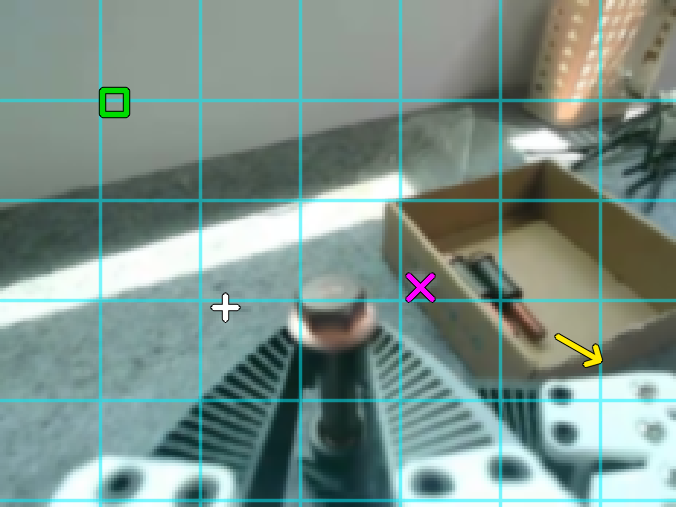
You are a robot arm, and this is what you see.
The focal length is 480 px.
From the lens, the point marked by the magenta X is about 32 centimetres away.
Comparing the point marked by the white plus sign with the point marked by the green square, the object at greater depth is the point marked by the green square.
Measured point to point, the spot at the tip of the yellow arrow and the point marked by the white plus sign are 23 centimetres apart.
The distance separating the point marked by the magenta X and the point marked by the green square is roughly 30 centimetres.
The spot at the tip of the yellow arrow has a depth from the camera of 26 centimetres.
